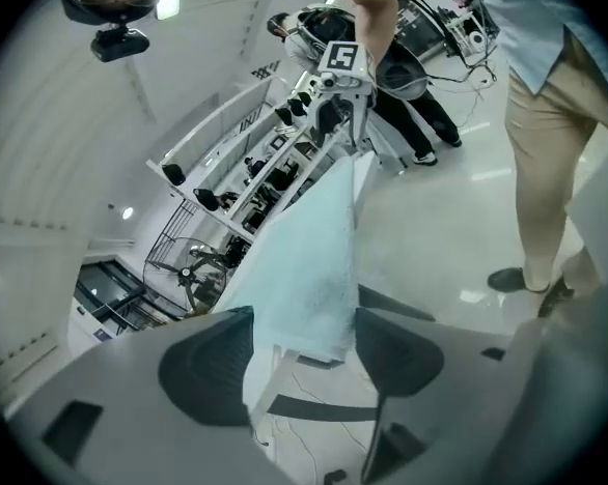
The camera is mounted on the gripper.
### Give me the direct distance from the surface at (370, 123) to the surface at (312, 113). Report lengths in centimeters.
118 cm

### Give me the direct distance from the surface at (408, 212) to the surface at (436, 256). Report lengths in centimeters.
44 cm

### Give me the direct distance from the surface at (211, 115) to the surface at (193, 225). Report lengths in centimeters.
600 cm

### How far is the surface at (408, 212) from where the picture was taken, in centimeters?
100 cm

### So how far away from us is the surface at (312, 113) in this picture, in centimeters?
25 cm

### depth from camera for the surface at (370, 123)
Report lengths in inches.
40 in

